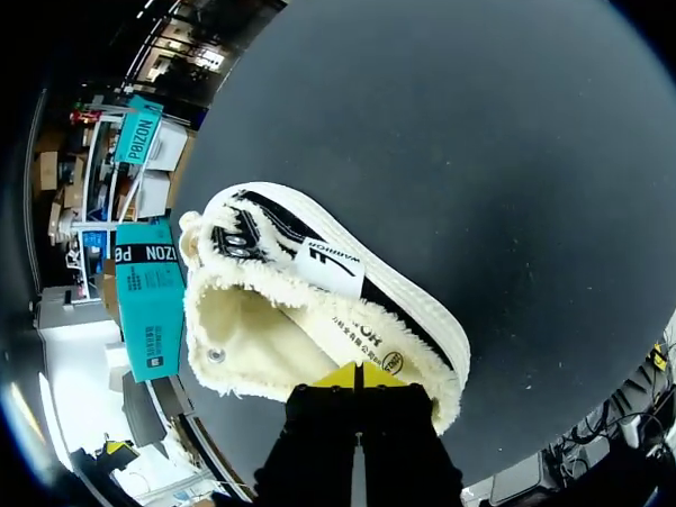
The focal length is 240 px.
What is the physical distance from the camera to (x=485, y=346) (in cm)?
11.2

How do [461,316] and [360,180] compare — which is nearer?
[461,316]

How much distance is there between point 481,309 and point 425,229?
5.9 centimetres

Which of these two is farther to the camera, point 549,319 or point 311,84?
point 311,84

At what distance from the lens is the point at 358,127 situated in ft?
0.55

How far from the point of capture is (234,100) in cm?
30.8

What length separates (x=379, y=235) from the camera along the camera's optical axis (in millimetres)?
155

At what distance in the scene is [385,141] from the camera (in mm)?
153

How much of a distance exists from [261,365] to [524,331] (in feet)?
0.51

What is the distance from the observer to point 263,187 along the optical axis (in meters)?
0.18

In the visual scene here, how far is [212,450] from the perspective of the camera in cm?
73.9

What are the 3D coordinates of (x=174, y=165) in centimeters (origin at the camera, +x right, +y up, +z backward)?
(-104.8, 57.6, -117.3)

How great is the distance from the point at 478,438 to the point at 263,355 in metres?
0.16

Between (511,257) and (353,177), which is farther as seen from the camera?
(353,177)

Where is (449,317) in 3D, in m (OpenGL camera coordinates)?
(0.062, -0.035, -0.117)

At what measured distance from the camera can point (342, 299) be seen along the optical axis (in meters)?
0.10

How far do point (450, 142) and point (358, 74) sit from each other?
112 millimetres
